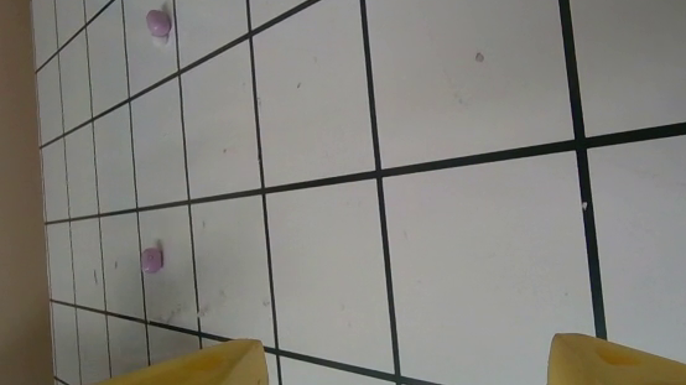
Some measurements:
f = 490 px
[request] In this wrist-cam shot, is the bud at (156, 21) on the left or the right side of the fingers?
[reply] left
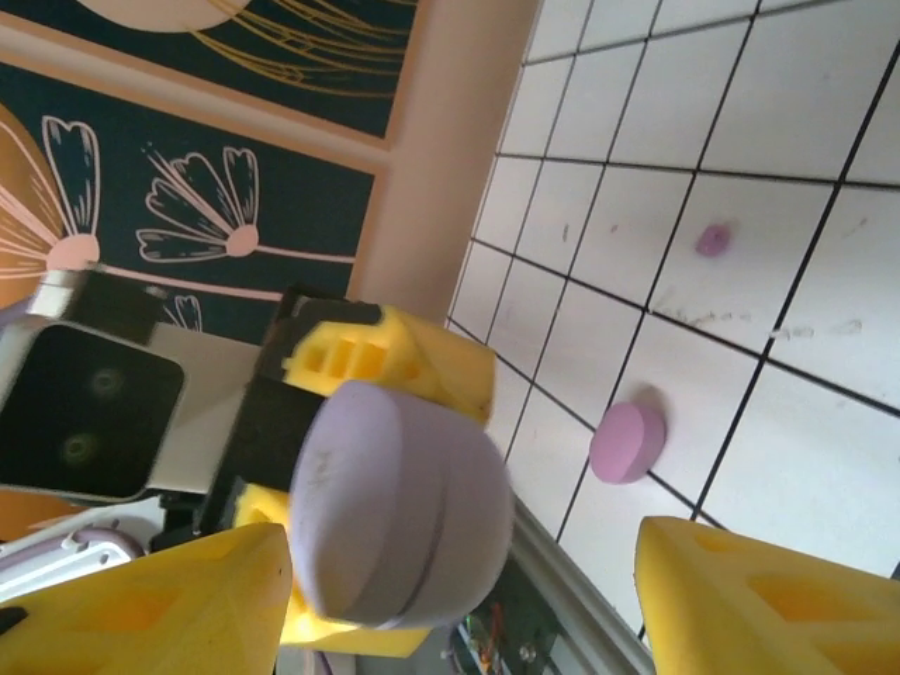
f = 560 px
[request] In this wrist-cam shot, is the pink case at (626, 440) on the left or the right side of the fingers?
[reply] right
